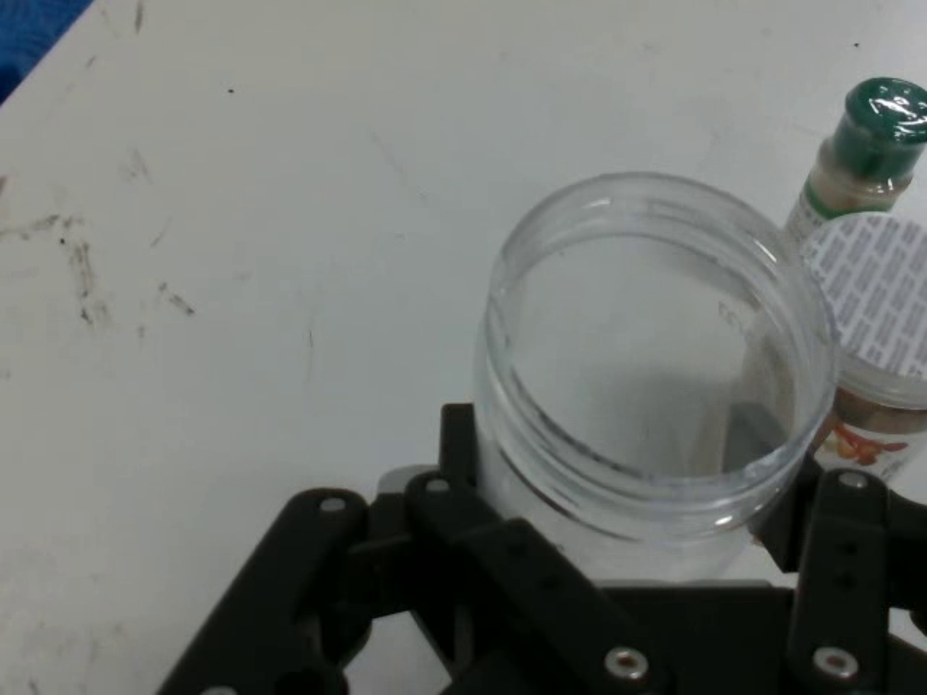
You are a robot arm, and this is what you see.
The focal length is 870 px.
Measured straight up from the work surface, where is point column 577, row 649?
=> Its height is 21.5 cm.
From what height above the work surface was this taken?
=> It's 31.2 cm up.
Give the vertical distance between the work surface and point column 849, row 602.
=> It's 20.7 cm up.
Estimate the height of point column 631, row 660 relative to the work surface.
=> It's 21.6 cm up.
